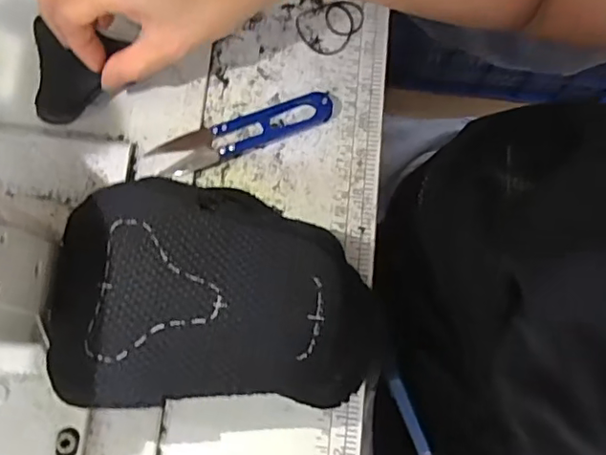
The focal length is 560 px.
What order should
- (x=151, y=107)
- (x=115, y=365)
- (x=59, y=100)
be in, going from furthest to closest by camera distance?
(x=151, y=107), (x=59, y=100), (x=115, y=365)

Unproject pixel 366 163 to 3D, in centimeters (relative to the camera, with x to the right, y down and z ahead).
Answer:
(4.1, -4.1, 36.1)

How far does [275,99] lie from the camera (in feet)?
1.219

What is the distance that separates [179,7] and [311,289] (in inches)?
6.04

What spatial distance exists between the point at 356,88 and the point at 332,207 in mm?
83

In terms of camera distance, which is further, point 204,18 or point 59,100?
point 59,100

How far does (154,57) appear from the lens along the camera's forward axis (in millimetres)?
295

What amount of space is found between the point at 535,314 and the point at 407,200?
0.628 feet

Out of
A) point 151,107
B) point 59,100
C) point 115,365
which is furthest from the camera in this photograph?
point 151,107

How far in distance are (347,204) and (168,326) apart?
0.138m

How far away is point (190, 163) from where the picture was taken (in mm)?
356

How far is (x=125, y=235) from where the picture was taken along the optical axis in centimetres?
28.8

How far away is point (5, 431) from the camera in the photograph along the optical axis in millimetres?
308

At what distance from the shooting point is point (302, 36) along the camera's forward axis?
0.381 metres

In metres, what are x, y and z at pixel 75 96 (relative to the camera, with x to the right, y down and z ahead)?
(-0.133, -0.077, 0.328)

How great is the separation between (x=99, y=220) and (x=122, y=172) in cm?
5.9

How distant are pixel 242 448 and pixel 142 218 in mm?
146

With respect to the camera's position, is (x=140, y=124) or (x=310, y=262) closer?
(x=310, y=262)

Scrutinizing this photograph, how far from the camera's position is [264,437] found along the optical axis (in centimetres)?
32.7

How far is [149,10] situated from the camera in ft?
0.901

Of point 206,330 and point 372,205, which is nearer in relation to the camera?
point 206,330

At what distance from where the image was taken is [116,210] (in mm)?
292

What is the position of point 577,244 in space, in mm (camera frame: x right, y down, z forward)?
(120, 7, 246)
